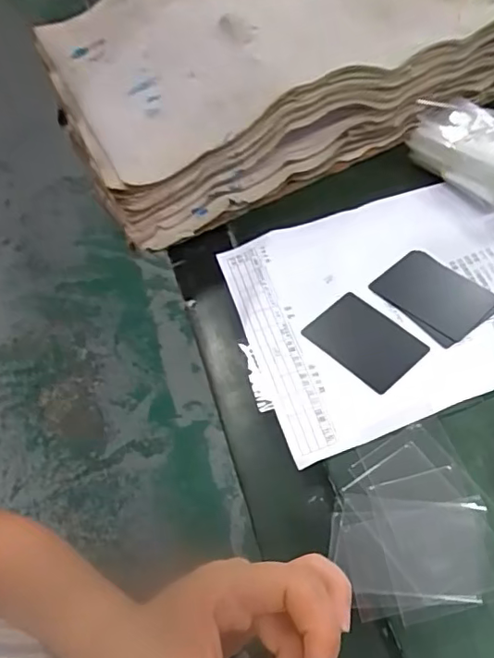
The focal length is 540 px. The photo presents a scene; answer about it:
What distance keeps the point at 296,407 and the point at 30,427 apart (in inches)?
46.93

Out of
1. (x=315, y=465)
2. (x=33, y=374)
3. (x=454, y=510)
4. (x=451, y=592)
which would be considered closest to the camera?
(x=451, y=592)

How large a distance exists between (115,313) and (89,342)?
0.101 metres

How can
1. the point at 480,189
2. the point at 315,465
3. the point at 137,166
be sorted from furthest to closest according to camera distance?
1. the point at 137,166
2. the point at 480,189
3. the point at 315,465

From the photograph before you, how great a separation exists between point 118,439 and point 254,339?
100.4 centimetres

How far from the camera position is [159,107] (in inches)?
19.93

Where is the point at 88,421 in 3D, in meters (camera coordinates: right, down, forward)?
(-0.359, 0.247, 1.416)

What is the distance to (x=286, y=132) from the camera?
18.64 inches

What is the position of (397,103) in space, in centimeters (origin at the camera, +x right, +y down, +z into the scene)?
(13.5, -18.4, 49.3)

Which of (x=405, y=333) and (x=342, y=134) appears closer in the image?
(x=405, y=333)

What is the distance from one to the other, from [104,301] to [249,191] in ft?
3.960

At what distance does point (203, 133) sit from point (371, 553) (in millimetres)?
335

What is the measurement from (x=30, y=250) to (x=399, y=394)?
1.613 metres

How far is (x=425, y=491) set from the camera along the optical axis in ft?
1.009

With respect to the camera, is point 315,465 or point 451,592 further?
point 315,465

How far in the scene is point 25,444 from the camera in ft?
4.584

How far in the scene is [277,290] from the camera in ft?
1.432

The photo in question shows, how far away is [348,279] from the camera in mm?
434

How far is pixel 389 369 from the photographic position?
370 mm

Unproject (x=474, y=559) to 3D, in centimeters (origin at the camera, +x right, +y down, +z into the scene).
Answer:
(12.9, 13.2, 27.0)

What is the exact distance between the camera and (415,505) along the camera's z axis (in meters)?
0.304

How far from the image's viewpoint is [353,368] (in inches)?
15.07
